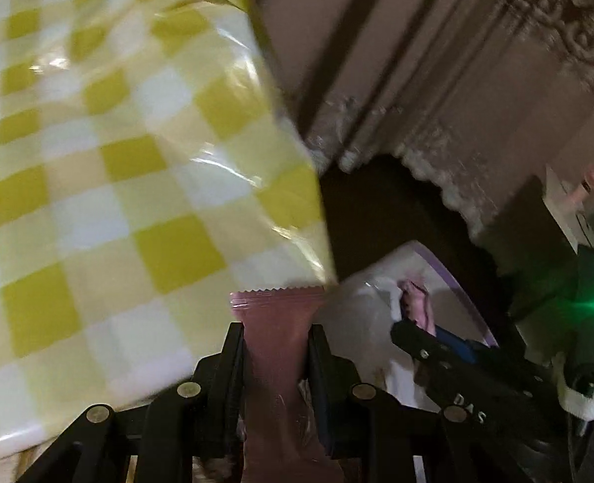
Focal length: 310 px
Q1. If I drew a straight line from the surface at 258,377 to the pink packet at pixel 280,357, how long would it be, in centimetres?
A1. My estimate is 1.1 centimetres.

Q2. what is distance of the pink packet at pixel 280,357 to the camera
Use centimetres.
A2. Looks like 10.5 centimetres.

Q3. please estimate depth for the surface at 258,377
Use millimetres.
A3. 101 millimetres from the camera.

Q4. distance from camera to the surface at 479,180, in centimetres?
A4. Depth: 132.6 centimetres.

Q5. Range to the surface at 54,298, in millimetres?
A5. Around 151 millimetres.

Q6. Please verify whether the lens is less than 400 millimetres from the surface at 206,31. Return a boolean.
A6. True

